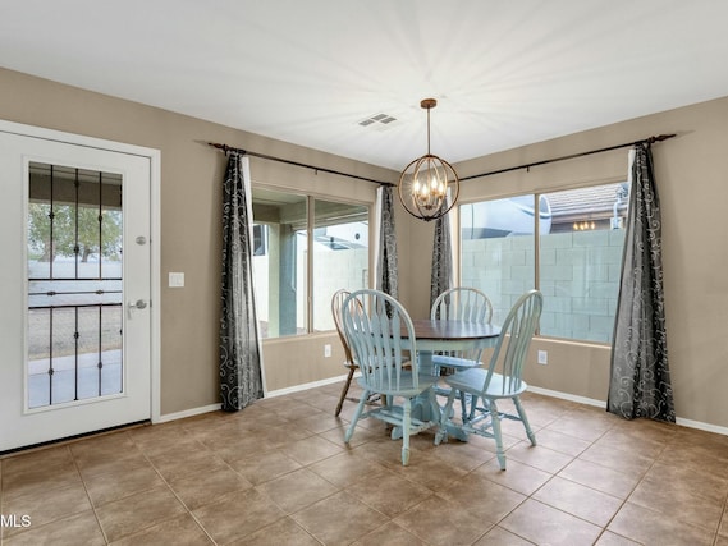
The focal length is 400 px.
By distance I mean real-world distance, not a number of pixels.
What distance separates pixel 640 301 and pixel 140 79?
4028 millimetres

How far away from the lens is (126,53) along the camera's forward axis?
234cm

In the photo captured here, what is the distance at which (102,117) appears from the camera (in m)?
2.85

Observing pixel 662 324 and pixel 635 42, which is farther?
pixel 662 324

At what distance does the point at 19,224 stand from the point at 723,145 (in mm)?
4944

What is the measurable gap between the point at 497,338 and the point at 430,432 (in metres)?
0.86

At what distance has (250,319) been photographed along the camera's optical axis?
3523 mm

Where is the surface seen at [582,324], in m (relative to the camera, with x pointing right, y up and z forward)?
(2.03, -0.48, 3.84)

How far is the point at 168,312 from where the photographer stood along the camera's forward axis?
316 centimetres

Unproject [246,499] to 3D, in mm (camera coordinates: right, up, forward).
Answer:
(-605, -1159, 2033)

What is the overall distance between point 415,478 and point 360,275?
2797 millimetres

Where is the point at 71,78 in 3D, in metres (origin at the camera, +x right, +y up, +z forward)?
(-1.96, 1.30, 2.61)

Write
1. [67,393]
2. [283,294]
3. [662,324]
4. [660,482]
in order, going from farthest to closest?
[283,294] > [662,324] > [67,393] > [660,482]

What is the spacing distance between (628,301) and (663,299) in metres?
0.23

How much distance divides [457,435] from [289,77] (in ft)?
8.82

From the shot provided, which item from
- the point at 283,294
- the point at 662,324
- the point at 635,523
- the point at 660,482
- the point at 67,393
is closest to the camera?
the point at 635,523

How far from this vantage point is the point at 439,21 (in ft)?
6.94

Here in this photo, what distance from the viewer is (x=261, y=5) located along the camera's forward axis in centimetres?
196

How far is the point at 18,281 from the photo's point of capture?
2502mm

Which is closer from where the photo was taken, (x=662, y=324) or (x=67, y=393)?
(x=67, y=393)

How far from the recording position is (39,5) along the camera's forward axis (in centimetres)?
191

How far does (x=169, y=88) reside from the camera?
2799mm

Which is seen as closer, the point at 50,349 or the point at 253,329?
the point at 50,349
